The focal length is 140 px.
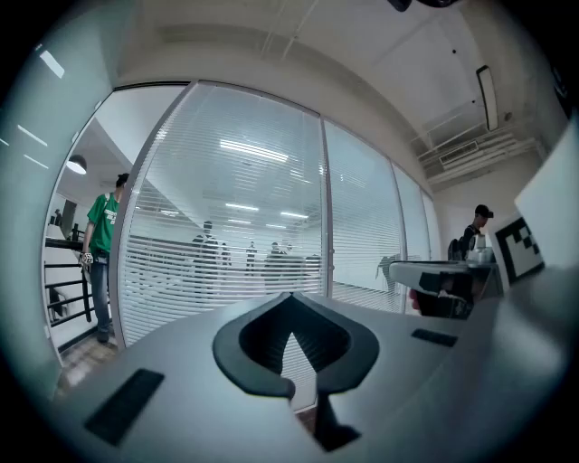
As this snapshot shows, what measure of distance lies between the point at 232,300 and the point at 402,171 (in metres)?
1.975

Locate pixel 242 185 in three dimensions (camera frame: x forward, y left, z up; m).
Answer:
(0.617, 0.229, 0.214)

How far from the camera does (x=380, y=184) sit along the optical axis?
1.050 metres

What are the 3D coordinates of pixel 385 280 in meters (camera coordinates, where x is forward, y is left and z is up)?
(0.921, -0.764, -0.403)

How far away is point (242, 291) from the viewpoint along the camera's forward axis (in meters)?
0.558

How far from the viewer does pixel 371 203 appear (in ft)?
3.138

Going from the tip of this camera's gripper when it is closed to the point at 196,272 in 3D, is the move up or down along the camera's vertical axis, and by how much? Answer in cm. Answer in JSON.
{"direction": "down", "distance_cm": 12.5}

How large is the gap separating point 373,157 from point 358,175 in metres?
0.391

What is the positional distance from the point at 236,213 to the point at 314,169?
1.759 feet

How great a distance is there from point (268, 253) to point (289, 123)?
0.852 m

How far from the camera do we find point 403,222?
1089 mm

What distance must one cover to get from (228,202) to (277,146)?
1.425 ft

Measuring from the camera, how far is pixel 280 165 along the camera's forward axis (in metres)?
0.713

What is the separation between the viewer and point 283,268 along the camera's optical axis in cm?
64.8

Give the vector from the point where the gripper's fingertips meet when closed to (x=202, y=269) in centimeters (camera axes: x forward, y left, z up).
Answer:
(39.5, 37.6, -11.3)

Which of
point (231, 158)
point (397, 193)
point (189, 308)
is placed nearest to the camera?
point (189, 308)

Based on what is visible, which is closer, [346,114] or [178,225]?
[178,225]

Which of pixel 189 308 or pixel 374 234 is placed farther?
pixel 374 234

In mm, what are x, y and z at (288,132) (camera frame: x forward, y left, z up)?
(765, 11, 627)

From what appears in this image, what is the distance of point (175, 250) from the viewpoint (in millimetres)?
470

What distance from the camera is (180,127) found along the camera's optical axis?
1.668ft

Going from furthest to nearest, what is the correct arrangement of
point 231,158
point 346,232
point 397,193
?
1. point 397,193
2. point 346,232
3. point 231,158

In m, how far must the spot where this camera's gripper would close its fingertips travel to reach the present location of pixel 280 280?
0.559

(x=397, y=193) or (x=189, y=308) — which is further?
(x=397, y=193)

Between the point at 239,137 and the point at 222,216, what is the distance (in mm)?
457

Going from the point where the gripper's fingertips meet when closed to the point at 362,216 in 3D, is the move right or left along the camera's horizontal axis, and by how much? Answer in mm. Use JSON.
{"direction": "right", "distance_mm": 502}

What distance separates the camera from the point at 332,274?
0.734 metres
